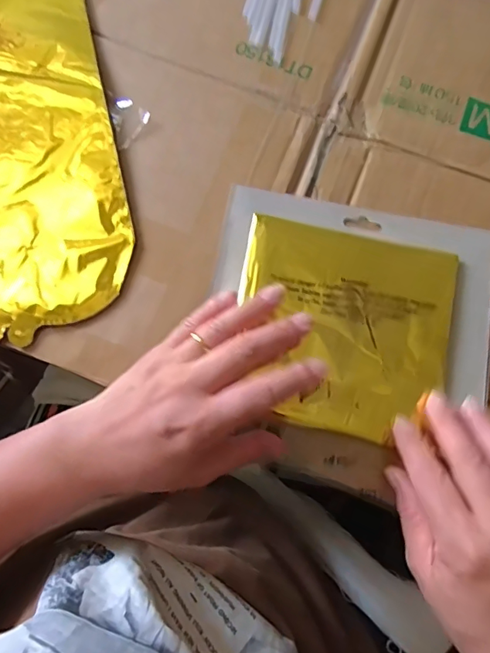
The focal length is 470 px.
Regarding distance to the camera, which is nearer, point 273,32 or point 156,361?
point 156,361

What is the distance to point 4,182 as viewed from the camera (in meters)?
0.339

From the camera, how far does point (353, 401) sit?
0.308m

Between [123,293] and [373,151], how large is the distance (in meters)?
0.216

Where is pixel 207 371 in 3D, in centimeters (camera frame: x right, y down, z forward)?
(-2.1, 2.5, 26.3)

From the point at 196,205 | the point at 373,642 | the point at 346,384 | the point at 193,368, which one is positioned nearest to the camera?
the point at 193,368

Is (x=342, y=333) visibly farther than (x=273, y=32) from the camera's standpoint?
No

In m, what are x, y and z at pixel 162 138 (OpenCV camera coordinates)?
(-0.062, -0.143, 0.355)

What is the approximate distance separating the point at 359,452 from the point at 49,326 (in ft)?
0.737

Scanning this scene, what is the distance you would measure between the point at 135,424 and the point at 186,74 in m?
0.281

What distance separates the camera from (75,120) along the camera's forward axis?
1.150 ft

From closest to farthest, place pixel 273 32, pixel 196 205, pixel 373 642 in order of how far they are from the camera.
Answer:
pixel 196 205, pixel 273 32, pixel 373 642

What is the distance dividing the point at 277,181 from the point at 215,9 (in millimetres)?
167

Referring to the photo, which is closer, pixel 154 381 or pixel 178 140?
pixel 154 381

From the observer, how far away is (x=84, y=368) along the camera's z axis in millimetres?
316

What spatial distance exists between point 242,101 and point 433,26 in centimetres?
17.7

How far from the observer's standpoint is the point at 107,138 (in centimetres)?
35.1

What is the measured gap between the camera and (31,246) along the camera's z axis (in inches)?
13.03

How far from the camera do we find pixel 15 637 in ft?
0.641

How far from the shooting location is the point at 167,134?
35.7 centimetres

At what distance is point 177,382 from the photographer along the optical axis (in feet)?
0.859

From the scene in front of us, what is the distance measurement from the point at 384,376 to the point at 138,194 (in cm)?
21.5

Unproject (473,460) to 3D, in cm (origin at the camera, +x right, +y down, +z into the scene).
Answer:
(13.1, 7.7, 26.9)
